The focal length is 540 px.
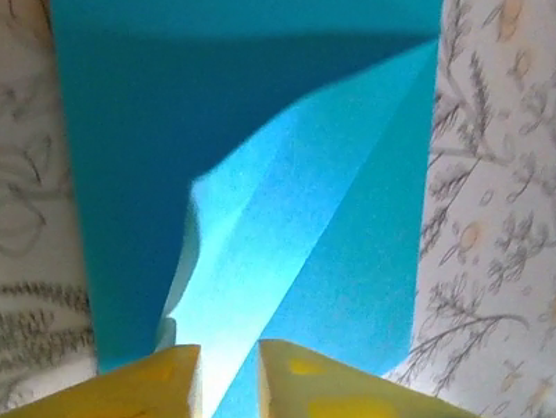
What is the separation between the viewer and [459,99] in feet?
0.50

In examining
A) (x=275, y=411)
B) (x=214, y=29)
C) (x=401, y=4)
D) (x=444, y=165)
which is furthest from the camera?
(x=444, y=165)

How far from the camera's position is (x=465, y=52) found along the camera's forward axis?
0.15 meters

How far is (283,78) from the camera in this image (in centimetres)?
11.0

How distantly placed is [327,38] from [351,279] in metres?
0.06

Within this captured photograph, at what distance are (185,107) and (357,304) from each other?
80mm

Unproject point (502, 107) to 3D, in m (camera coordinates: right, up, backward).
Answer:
(0.067, 0.031, -0.167)

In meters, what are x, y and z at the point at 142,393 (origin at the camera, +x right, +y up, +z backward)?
(-0.018, -0.025, -0.073)

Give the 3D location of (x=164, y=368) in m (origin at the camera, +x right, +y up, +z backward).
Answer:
(-0.017, -0.024, -0.081)

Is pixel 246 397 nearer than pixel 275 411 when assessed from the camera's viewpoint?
No

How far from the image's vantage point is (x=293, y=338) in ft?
0.46

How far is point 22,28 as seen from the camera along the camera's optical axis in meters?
0.07

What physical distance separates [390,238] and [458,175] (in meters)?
0.03

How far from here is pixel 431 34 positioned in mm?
135

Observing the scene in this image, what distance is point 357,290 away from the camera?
14.9cm

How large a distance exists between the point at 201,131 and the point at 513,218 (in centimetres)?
13.4

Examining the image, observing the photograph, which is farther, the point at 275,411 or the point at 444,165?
the point at 444,165

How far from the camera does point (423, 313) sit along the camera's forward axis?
17.4 cm

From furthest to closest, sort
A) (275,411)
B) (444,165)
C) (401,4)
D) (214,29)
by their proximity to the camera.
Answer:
1. (444,165)
2. (401,4)
3. (214,29)
4. (275,411)

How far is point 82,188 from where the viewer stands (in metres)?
0.09

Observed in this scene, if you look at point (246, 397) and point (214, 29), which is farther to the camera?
point (246, 397)

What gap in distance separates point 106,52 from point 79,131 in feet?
0.04
